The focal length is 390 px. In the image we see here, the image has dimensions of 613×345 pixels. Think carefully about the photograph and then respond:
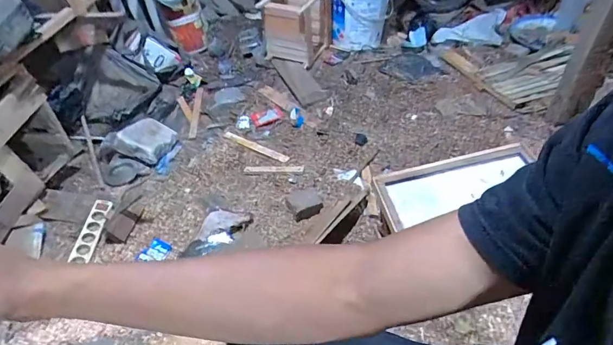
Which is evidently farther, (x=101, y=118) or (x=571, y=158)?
(x=101, y=118)

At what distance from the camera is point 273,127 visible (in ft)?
5.362

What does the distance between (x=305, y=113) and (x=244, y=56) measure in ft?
2.113

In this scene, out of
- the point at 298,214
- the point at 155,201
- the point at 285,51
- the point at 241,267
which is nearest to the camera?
the point at 241,267

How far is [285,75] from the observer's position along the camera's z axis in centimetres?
189.3

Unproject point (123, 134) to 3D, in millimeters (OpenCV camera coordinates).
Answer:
(-706, -148, 1510)

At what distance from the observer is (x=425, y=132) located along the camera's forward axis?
1.482m

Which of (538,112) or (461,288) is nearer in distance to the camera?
(461,288)

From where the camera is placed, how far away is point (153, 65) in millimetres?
1878

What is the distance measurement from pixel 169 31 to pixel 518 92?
1.747 m

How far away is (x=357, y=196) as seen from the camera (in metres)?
1.217

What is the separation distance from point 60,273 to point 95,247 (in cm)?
101.1

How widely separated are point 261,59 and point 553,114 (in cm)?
130.1

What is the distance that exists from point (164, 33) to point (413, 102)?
140.4 centimetres

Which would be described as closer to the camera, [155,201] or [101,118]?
[155,201]

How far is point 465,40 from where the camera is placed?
6.193 ft

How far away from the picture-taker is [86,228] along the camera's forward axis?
124.6 cm

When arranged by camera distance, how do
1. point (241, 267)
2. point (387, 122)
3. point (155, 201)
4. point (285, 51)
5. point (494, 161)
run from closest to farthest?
point (241, 267), point (494, 161), point (155, 201), point (387, 122), point (285, 51)

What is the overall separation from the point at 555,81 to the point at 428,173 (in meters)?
1.023

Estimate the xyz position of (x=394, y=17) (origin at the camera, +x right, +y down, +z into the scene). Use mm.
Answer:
(461, -810, 2042)

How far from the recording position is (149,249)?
1.191m

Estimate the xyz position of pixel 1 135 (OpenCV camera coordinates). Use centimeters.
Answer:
(-89.7, -10.9, 115.1)

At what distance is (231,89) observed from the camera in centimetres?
190.5
